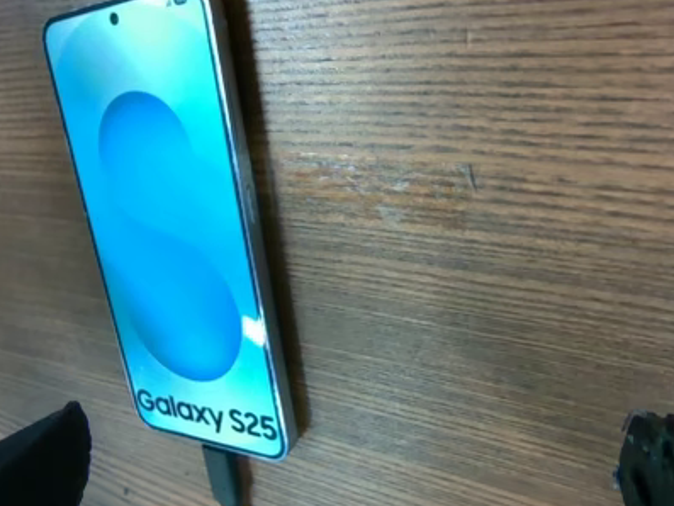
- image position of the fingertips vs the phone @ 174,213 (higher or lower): lower
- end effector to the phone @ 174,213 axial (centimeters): 8.0
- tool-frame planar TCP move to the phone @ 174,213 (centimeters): left 5.5 and up 1.0
